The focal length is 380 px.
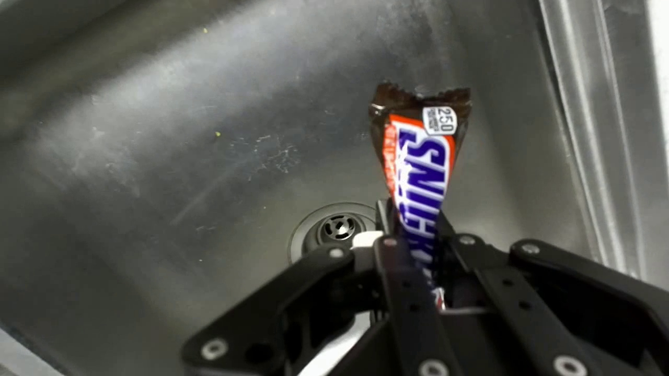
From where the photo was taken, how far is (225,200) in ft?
1.149

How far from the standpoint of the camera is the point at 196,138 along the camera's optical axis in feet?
1.062

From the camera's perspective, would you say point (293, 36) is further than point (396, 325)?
Yes

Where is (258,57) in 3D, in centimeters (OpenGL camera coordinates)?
(-6.3, 10.1, -30.4)

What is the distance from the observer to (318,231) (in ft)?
1.247

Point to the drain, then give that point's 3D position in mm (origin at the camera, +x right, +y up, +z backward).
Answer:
(338,228), at (0, -45, -382)

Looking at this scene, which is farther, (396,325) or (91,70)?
(91,70)

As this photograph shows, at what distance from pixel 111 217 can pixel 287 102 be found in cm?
18.7

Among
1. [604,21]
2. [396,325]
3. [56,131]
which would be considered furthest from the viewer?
[56,131]

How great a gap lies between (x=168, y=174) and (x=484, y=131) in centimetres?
27.8

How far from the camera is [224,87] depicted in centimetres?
31.0

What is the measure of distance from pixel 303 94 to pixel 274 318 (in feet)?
0.833

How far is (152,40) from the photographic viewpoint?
289 millimetres

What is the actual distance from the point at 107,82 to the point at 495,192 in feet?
1.124

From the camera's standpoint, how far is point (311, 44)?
305 millimetres

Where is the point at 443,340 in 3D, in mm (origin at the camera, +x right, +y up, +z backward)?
(21, -32, -77)

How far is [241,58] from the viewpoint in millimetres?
303

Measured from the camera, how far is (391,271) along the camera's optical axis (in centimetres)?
10.2

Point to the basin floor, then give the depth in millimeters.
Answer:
[209, 183], 341 millimeters
